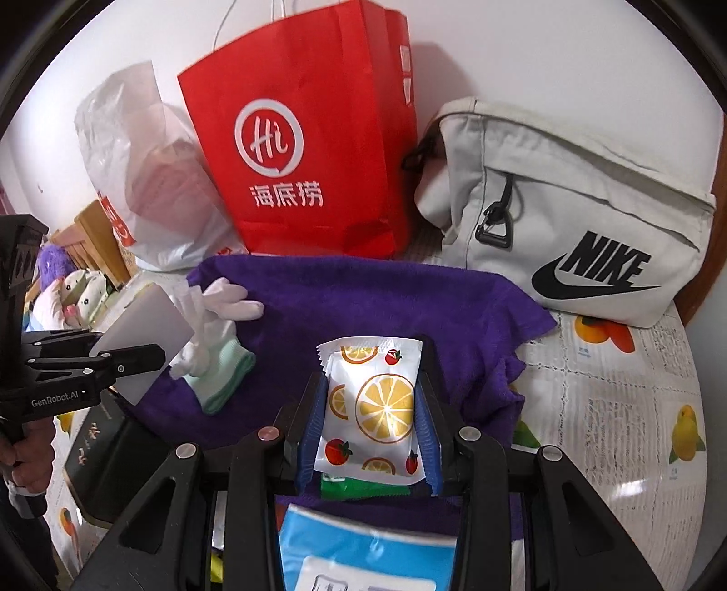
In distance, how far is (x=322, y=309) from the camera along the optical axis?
26.9 cm

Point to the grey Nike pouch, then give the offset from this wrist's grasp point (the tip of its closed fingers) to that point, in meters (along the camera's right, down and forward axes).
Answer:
(568, 218), offset (0.156, -0.108, 0.043)

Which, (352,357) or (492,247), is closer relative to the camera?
(352,357)

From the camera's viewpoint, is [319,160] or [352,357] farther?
[319,160]

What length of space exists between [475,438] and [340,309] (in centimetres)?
20.7

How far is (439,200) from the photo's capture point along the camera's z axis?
24.6 centimetres

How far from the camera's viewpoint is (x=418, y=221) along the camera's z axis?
1.047ft

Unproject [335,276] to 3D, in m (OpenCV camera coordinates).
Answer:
(-0.034, -0.032, 0.272)

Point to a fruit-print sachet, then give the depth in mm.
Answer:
(370, 409), 106 mm

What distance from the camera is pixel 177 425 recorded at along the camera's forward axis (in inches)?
6.90

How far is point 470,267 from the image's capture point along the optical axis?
0.24 metres

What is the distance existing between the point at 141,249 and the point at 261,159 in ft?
0.79

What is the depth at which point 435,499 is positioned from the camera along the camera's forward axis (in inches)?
5.49

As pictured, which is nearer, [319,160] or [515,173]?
[515,173]

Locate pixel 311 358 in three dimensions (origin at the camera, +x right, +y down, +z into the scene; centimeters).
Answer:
(-5.0, 4.2, 23.5)

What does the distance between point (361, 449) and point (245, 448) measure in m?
0.05

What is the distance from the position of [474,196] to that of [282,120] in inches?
7.26

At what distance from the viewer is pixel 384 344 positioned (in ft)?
0.40

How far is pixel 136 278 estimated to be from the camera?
1.270ft
